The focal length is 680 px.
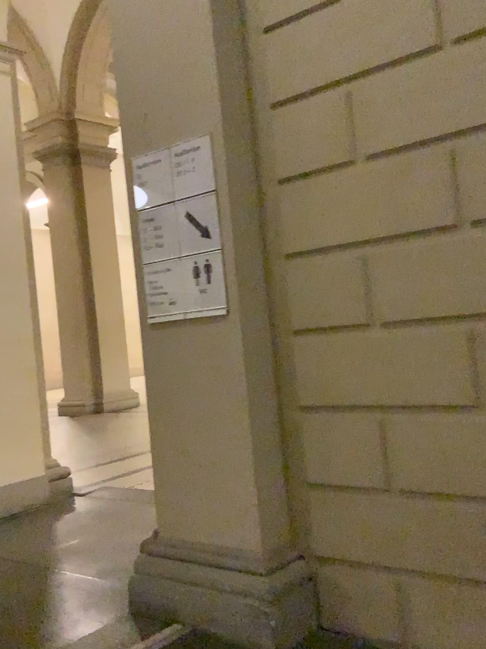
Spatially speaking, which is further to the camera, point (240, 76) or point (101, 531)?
point (101, 531)

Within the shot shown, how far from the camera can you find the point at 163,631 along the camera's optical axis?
251 centimetres

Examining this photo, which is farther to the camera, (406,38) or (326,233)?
(326,233)

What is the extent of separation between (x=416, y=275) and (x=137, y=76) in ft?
4.65

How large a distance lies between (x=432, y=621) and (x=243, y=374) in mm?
1032

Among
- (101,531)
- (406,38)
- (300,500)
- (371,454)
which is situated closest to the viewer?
(406,38)

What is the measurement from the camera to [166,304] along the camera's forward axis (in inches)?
106

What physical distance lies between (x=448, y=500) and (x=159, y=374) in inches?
46.9

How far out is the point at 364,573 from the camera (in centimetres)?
238

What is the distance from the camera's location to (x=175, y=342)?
269cm

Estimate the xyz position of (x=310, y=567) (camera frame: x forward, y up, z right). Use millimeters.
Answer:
(2508, -888, 247)

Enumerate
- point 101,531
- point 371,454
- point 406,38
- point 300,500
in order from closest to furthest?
1. point 406,38
2. point 371,454
3. point 300,500
4. point 101,531

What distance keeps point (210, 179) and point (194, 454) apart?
3.48ft

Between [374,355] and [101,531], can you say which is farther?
[101,531]

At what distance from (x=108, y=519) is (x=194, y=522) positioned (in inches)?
62.2

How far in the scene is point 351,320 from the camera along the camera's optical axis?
237cm

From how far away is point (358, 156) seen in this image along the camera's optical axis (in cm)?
231

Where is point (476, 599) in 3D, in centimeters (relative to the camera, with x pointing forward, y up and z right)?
(213, -86, 73)

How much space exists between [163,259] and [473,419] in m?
1.32

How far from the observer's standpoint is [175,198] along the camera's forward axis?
264 centimetres

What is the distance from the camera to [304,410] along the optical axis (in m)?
2.51

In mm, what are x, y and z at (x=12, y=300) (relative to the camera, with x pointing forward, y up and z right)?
(4630, 158, -1554)

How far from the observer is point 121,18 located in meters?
2.81
